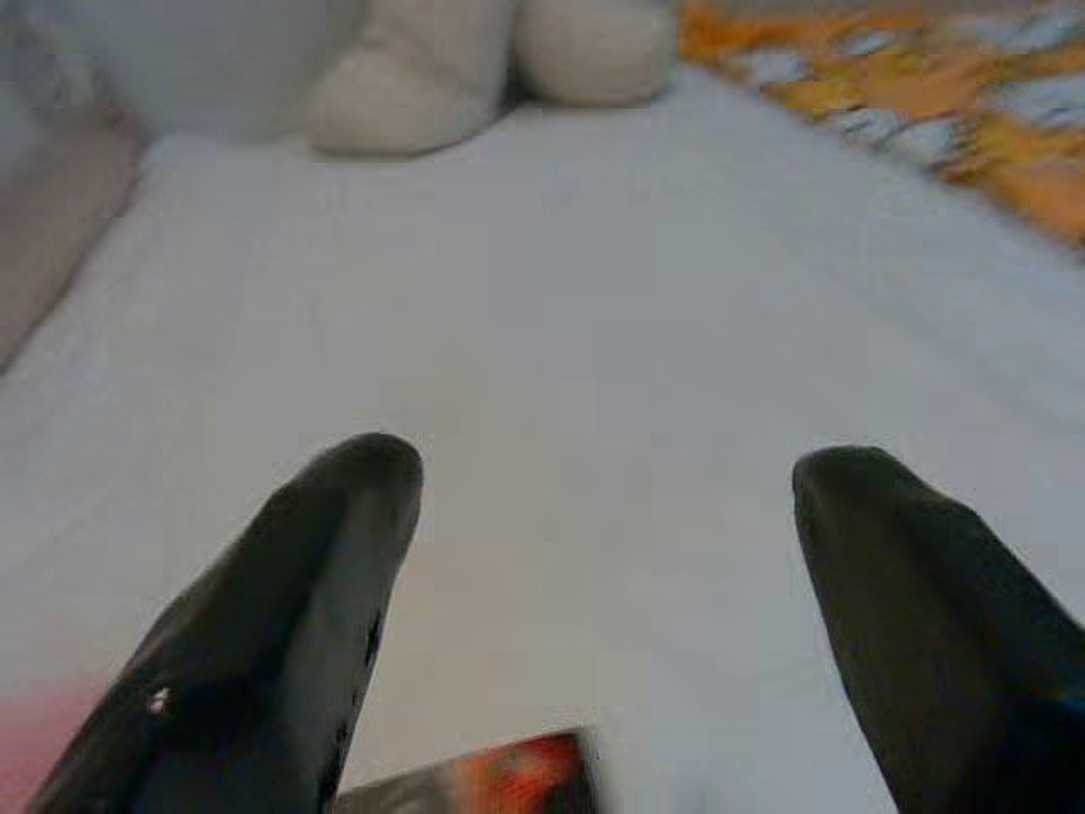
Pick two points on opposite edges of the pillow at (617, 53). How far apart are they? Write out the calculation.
True size ≈ 20.3 cm
Edges: (514, 53), (675, 53)
Size in the image = 675 − 514 = 161 px
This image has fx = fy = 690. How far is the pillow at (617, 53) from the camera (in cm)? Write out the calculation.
Depth = focal length × true size / size in the image = 690 × 20.3 / 161 = 87.0 cm
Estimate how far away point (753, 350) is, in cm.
44.1
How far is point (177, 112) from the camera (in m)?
0.92
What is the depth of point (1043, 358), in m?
0.41
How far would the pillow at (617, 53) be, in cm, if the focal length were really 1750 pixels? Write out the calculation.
Depth = focal length × true size / size in the image = 1750 × 20.3 / 161 = 220.7 cm
